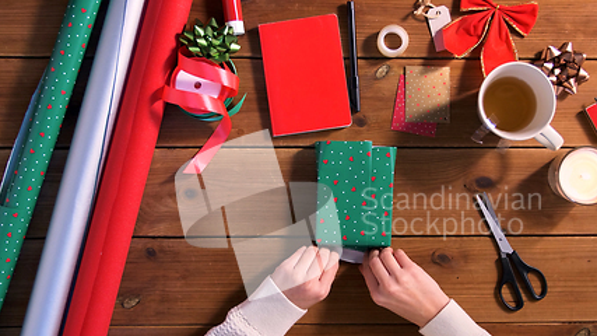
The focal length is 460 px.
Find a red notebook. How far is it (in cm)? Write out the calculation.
Position in the image: (305, 74)
Edge pixels: (298, 20), (312, 130)
Size in pixels = √((312 − 298)² + (130 − 20)²) = 111 px
Physical size ≈ 18.6 cm
Depth = focal length × physical size ÷ size in pixels = 460 × 18.6 ÷ 111 = 77.1 cm
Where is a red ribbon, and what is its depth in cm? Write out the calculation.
Position in the image: (203, 102)
Edge pixels: (199, 58), (203, 170)
Size in pixels = √((203 − 199)² + (170 − 58)²) = 112 px
Physical size ≈ 17.1 cm
Depth = focal length × physical size ÷ size in pixels = 460 × 17.1 ÷ 112 = 70.2 cm
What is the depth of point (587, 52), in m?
0.784
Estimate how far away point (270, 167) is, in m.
0.771
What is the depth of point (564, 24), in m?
0.782
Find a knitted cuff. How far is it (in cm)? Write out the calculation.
Position in the image: (270, 311)
Edge pixels: (253, 293), (288, 329)
Size in pixels = √((288 − 253)² + (329 − 293)²) = 50 px
Physical size ≈ 7.9 cm
Depth = focal length × physical size ÷ size in pixels = 460 × 7.9 ÷ 50 = 72.7 cm
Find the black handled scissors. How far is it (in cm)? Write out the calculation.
Position in the image: (511, 259)
Edge pixels: (478, 193), (523, 305)
Size in pixels = √((523 − 478)² + (305 − 193)²) = 121 px
Physical size ≈ 20.4 cm
Depth = focal length × physical size ÷ size in pixels = 460 × 20.4 ÷ 121 = 77.6 cm
